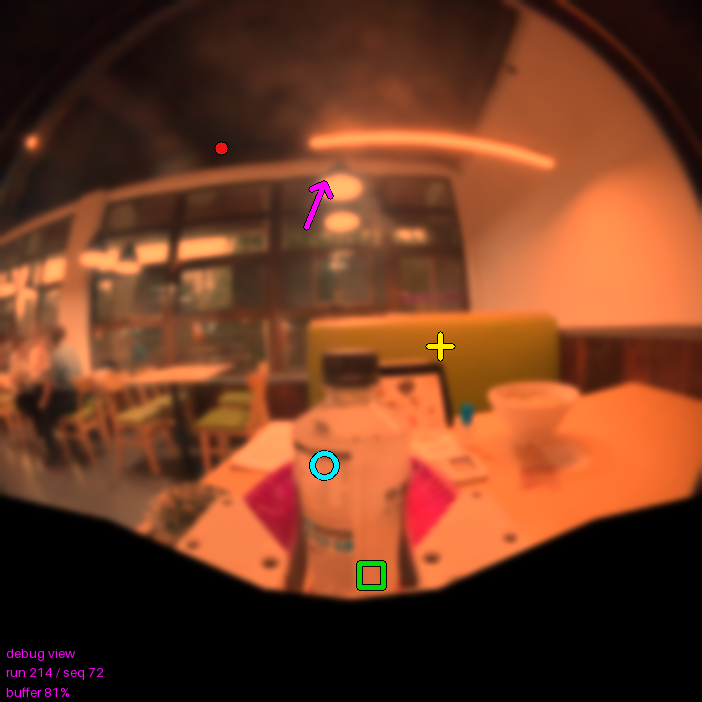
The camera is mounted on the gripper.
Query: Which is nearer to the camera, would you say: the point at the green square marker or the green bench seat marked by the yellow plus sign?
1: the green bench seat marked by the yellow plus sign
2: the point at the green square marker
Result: 2
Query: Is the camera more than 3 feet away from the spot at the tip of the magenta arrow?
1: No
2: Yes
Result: 2
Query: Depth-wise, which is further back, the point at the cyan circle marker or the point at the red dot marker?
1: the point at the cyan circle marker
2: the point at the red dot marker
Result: 2
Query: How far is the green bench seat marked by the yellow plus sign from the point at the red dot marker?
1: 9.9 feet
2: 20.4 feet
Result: 1
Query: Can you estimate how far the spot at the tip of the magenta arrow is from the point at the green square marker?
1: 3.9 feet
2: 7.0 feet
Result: 2
